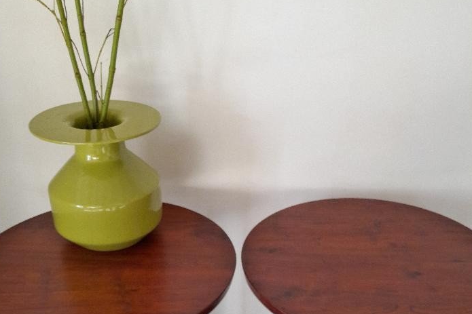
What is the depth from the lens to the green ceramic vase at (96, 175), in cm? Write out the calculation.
Edge pixels: (112, 100), (112, 250)
True size across the view ~ 32.9 cm
Apparent size = 250 - 100 = 150 px
Focal length ~ 540 px
Depth = focal length * true size / apparent size = 540 * 32.9 / 150 = 118.4 cm
